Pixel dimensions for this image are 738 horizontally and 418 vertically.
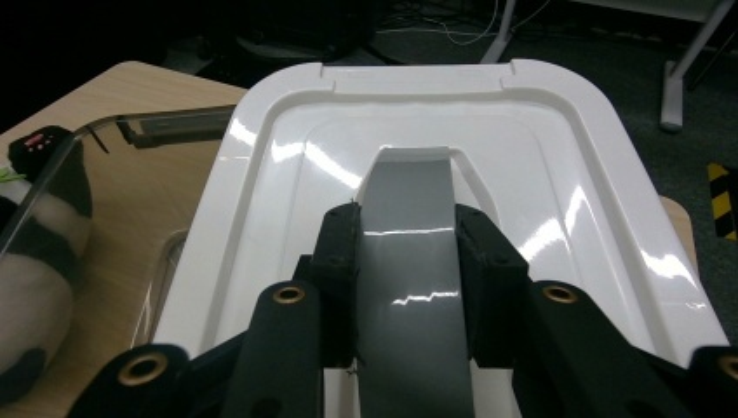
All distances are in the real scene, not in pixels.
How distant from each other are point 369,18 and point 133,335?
1837mm

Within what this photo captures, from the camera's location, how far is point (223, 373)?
61mm

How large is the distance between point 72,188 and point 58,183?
0.61 inches

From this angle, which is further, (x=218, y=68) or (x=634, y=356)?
(x=218, y=68)

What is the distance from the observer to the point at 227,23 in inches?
64.37

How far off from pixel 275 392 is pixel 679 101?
2.00 meters

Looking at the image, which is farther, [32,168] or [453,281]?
[32,168]

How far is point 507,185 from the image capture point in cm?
14.4

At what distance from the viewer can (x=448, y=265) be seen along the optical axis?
0.08 meters

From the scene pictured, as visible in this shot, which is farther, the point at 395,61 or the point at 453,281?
the point at 395,61

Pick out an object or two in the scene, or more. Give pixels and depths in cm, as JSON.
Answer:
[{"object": "lid", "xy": [557, 175], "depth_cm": 14.6}]

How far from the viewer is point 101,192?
0.30 m

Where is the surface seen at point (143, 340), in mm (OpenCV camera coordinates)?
(-187, 110, 313)

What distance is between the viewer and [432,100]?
17.1 cm

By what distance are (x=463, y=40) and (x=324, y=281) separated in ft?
6.79

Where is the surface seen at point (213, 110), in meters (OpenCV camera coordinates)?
(-0.125, -0.079, 0.305)

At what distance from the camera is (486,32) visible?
190.7cm

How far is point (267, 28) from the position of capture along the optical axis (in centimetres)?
176.8
